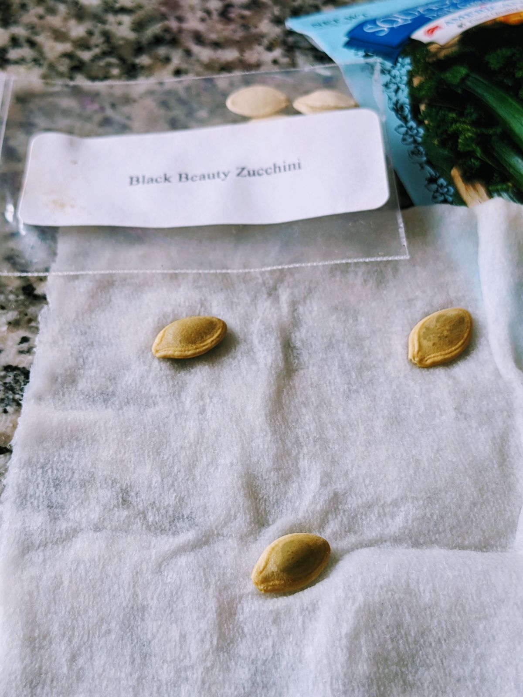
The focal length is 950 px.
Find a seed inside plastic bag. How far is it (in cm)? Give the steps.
Position in the image: (324, 102)
Edges: (292, 104), (355, 99)
Apparent size = sqrt((355 - 292)**2 + (104 - 99)**2) = 63 px
True size ~ 1.3 cm
Distance = focal length * true size / apparent size = 950 * 1.3 / 63 = 19.6 cm
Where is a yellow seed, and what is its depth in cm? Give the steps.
Position in the image: (291, 563)
Edges: (254, 583), (327, 542)
Apparent size = sqrt((327 - 254)**2 + (583 - 542)**2) = 84 px
True size ~ 1.3 cm
Distance = focal length * true size / apparent size = 950 * 1.3 / 84 = 14.7 cm
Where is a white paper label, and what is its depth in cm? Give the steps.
Position in the image: (210, 173)
Edges: (23, 190), (383, 162)
Apparent size = sqrt((383 - 23)**2 + (190 - 162)**2) = 361 px
True size ~ 6.9 cm
Distance = focal length * true size / apparent size = 950 * 6.9 / 361 = 18.2 cm
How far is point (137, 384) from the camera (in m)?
0.160
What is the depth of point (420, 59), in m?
0.185
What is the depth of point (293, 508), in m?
0.149
